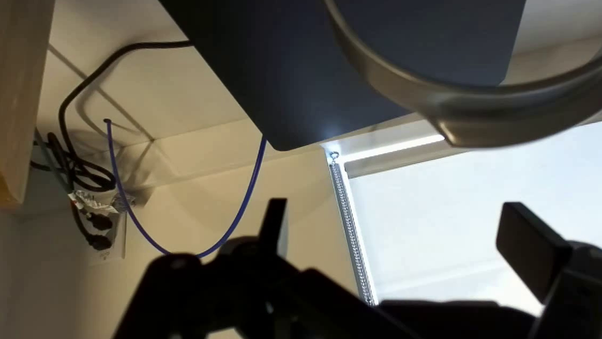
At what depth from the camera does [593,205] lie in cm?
75.5

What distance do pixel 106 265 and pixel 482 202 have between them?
2.420 ft

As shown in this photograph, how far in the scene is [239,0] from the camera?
8.28 inches

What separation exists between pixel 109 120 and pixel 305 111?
1.943 ft

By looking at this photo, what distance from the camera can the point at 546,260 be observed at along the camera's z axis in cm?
12.4

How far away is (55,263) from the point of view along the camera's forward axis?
0.759m

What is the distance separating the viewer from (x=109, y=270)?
0.737 metres

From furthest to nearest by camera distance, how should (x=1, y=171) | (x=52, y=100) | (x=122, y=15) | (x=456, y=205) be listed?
(x=456, y=205) → (x=52, y=100) → (x=122, y=15) → (x=1, y=171)

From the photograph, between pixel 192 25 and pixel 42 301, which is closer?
pixel 192 25

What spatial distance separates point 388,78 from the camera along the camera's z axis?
14.1 centimetres

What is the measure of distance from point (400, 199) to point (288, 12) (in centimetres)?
64.0

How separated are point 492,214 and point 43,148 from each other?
0.853 meters

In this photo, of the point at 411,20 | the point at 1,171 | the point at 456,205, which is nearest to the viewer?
the point at 1,171

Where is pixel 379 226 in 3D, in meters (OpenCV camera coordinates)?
(0.159, 0.115, 0.788)

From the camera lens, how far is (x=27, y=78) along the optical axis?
0.720ft

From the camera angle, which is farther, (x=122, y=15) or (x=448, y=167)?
(x=448, y=167)

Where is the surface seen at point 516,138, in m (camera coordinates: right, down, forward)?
(0.079, -0.012, 0.141)

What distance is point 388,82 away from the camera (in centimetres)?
14.4

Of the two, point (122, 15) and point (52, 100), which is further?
point (52, 100)

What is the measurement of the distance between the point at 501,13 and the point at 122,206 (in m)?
0.723

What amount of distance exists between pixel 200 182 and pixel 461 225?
526mm

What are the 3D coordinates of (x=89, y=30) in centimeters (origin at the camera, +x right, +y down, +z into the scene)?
(-30.6, -20.2, 58.8)

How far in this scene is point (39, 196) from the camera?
2.691ft
